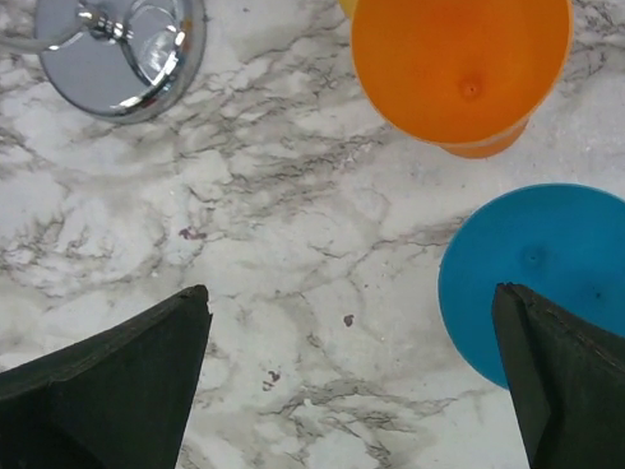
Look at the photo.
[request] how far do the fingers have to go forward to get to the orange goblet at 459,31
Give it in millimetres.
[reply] 139 millimetres.
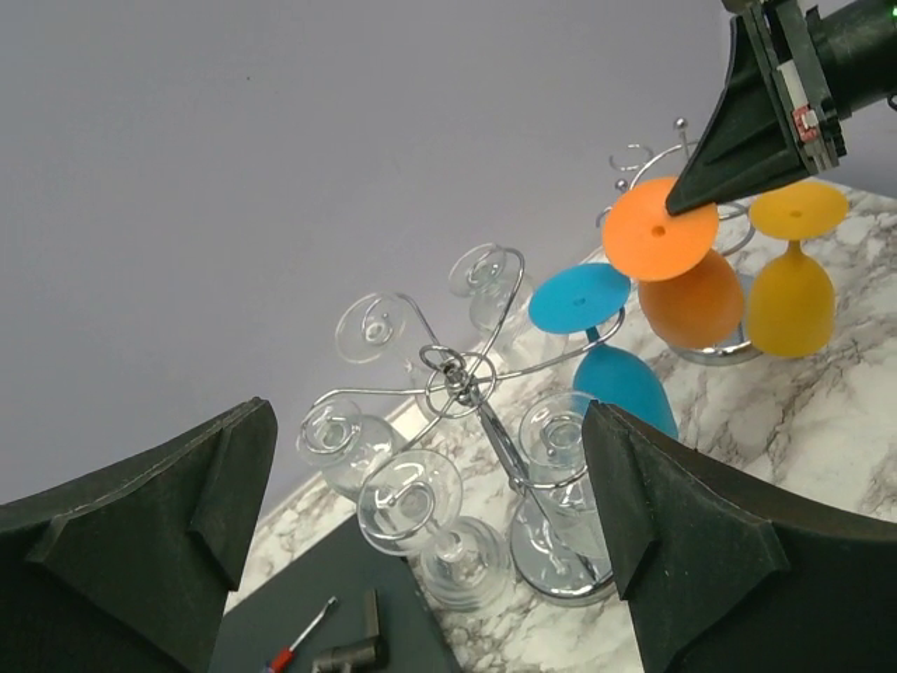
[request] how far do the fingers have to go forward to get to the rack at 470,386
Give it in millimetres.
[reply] 158 millimetres.
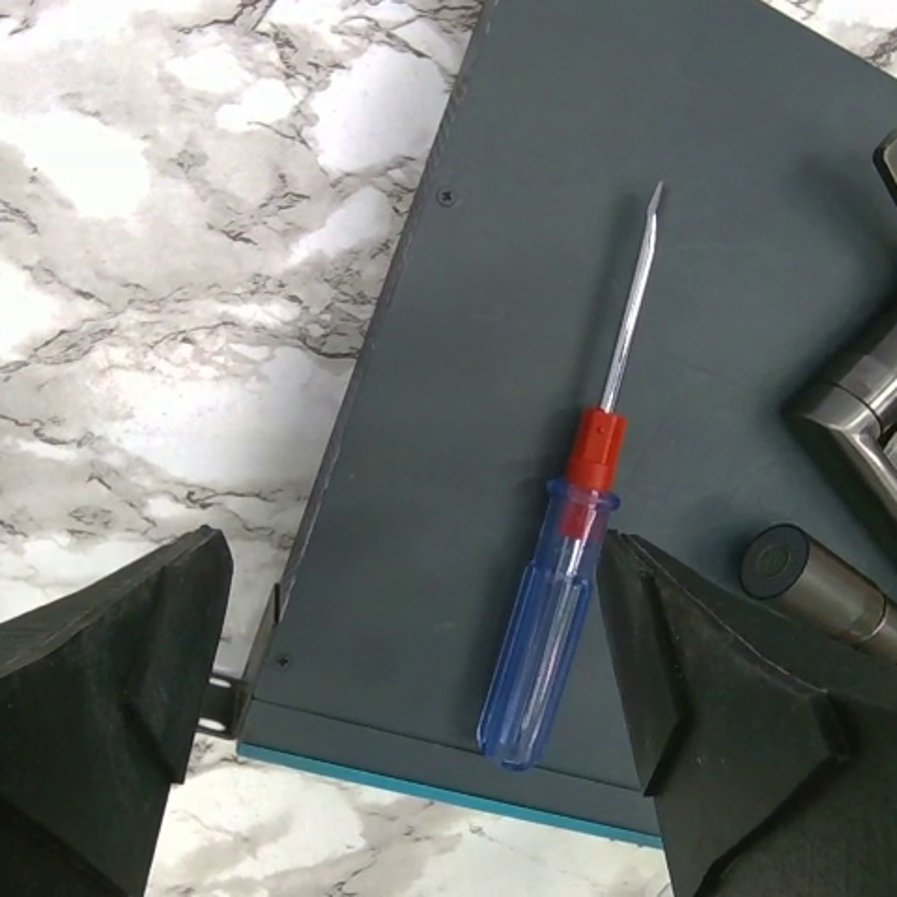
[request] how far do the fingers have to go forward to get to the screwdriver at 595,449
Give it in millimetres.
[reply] 68 millimetres.
